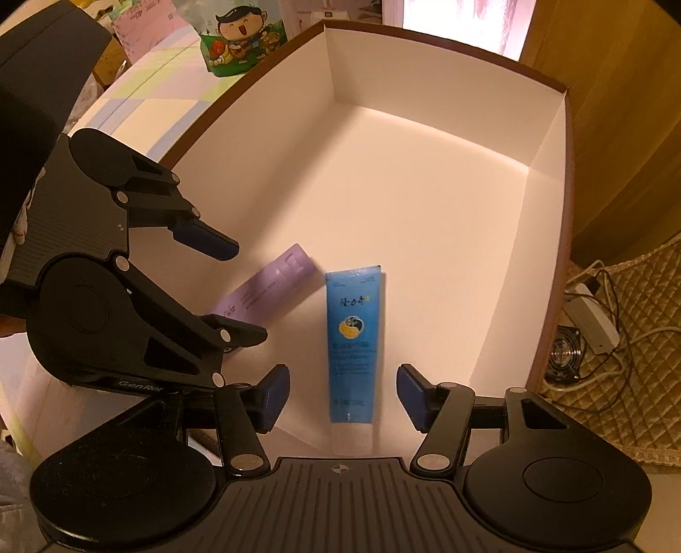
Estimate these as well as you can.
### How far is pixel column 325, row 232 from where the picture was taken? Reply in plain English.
The camera's distance to pixel column 325, row 232 comes out to 267mm.

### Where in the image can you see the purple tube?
column 273, row 289

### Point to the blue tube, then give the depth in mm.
column 351, row 340, 219mm

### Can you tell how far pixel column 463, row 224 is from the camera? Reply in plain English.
The camera sees pixel column 463, row 224 at a depth of 259mm.

